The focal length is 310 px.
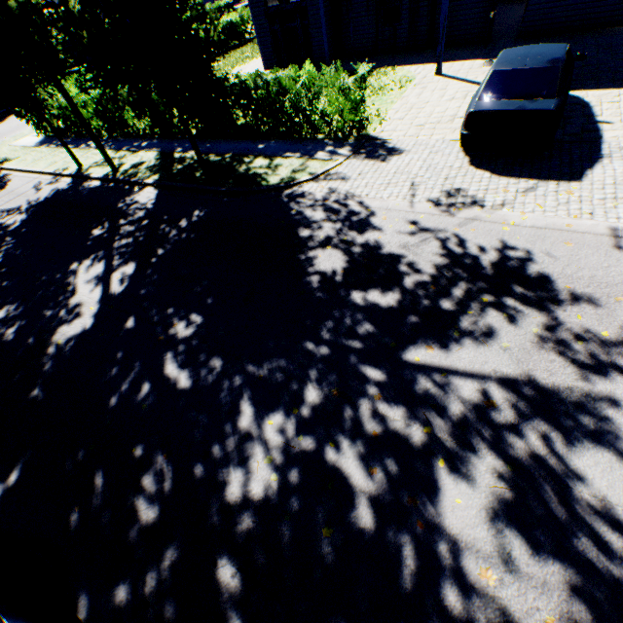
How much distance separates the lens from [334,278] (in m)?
5.76

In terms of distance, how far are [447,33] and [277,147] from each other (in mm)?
11203

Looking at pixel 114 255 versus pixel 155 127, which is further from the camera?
pixel 155 127

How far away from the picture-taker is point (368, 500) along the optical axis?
3410 millimetres

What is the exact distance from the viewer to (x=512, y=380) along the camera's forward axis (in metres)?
3.97

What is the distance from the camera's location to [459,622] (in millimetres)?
2705

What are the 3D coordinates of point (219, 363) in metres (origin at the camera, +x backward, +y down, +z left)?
(-4.99, 0.83, 1.47)

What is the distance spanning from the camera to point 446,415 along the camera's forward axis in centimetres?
384

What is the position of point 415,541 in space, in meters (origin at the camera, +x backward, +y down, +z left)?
(-3.11, 2.30, -1.04)

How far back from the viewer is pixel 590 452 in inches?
131

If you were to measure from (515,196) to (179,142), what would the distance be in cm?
1191

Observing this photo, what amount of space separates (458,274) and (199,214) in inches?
262

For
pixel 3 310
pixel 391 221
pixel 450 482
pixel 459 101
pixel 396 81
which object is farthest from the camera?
pixel 396 81

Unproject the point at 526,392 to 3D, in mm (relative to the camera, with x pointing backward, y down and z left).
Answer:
(-3842, 1002, -2647)

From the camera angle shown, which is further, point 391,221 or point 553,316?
point 391,221

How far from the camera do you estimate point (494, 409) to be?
12.4 ft

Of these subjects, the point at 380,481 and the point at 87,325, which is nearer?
the point at 380,481

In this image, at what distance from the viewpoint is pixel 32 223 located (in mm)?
10000

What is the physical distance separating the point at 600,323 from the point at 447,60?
14093 millimetres

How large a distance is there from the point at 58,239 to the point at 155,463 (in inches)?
319

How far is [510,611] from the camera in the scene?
106 inches

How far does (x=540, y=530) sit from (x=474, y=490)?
0.60 m

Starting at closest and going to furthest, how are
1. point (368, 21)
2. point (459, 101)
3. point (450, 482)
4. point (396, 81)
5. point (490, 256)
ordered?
point (450, 482), point (490, 256), point (459, 101), point (396, 81), point (368, 21)
